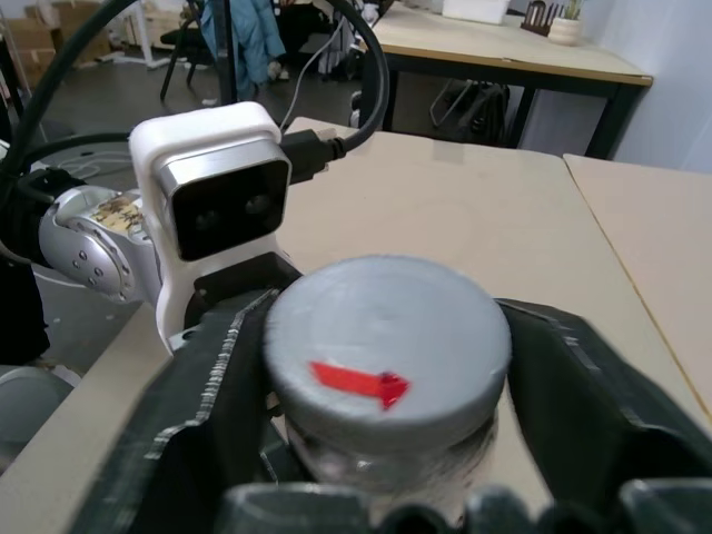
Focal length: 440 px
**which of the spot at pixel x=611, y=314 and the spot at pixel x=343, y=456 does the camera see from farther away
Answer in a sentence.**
The spot at pixel x=611, y=314 is farther.

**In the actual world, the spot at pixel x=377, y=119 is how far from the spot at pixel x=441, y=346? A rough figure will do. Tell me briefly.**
Around 12 centimeters, point to point.

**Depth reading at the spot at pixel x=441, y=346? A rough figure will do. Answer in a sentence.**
The spot at pixel x=441, y=346 sits about 8 centimeters away.

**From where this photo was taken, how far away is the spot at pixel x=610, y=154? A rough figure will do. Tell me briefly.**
Estimated at 109 centimeters.

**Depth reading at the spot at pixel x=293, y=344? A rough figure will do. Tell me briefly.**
About 8 centimeters.

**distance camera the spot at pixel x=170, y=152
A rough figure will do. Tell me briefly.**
About 13 centimeters from the camera.

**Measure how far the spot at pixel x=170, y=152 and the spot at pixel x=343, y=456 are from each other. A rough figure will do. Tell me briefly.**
~10 centimeters

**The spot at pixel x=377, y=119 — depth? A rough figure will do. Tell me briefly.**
Somewhere near 17 centimeters.

